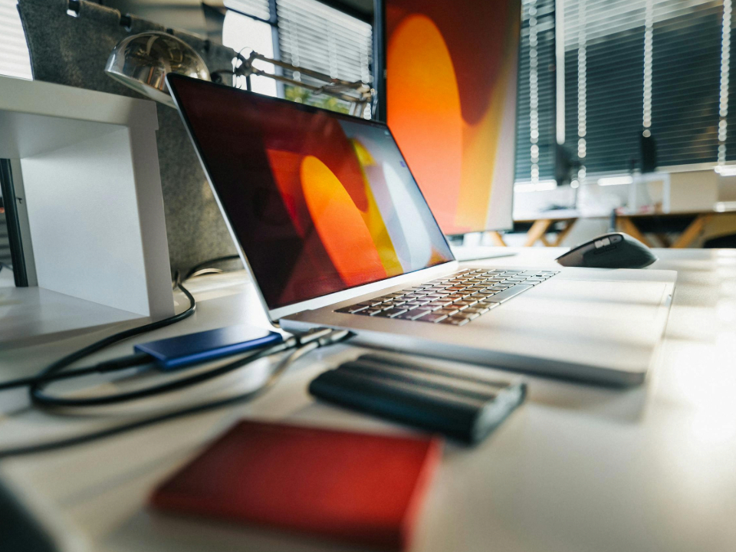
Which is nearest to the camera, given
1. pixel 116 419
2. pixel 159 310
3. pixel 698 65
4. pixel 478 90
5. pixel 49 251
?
pixel 116 419

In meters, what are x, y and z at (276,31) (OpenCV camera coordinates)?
(-0.64, -1.69, 3.01)

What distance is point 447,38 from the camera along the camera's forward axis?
81cm

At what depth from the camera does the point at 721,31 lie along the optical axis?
2.87 meters

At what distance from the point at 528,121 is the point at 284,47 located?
2.09 meters

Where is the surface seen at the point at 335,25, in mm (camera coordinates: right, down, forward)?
(-257, -1957, 3393)

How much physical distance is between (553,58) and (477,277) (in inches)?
147

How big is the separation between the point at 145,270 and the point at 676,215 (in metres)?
2.76

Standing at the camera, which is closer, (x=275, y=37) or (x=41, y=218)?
(x=41, y=218)

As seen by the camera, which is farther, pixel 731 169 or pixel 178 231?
pixel 731 169

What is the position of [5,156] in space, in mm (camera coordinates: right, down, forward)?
(-485, -160, 575)

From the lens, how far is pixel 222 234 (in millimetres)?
806

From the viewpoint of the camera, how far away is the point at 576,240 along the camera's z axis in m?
3.19

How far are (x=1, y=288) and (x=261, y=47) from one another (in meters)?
2.74

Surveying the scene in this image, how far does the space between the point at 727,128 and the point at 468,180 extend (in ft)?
10.3

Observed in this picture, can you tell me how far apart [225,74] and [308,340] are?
0.68 meters

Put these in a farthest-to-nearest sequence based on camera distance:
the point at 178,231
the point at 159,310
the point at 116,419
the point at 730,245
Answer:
1. the point at 730,245
2. the point at 178,231
3. the point at 159,310
4. the point at 116,419

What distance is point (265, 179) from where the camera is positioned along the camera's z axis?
404 mm

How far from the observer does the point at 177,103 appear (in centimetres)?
37

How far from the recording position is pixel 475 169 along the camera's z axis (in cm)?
87

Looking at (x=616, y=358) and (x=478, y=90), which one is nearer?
(x=616, y=358)

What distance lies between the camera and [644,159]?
2.82m

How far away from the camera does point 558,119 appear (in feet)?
11.7
